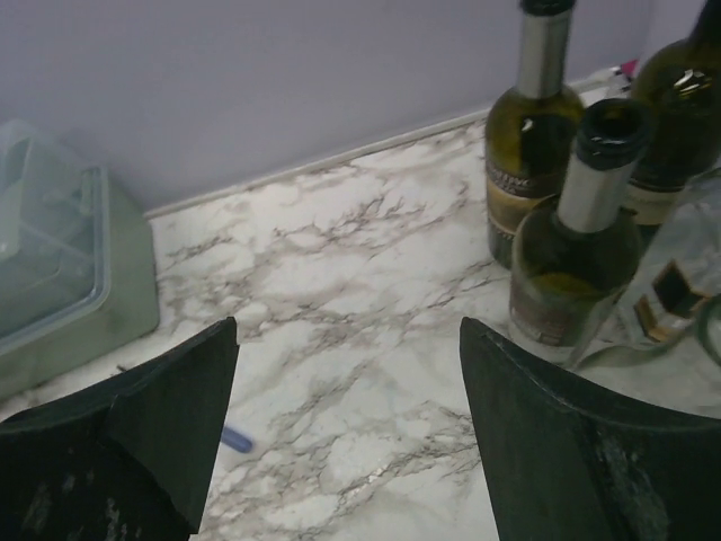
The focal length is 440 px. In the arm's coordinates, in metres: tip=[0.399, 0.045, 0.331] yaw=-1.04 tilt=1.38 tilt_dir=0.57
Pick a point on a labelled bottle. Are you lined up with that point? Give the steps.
Labelled bottle: at (677, 83)
Where the gripper would land if lowered straight down: (446, 451)
Error right in the picture: about 0.193 m
Error up in the picture: about 0.189 m
Picture right, in the arm's axes = (cos(yaw), sin(yaw)) = (cos(-1.04), sin(-1.04)) = (0.506, -0.862)
Picture up, in the arm's axes = (-sin(yaw), cos(yaw)) = (0.862, 0.506)
Move = error right * picture right + error up * picture up = 0.193 * (0.506, -0.862) + 0.189 * (0.862, 0.506) = (0.261, -0.071) m
New position = tip + move = (0.399, 0.045) + (0.261, -0.071) = (0.660, -0.026) m
Distance to move = sqrt(0.261^2 + (-0.071)^2) = 0.270 m
Lined up (within 0.02 m)? 0.270 >= 0.02, so no
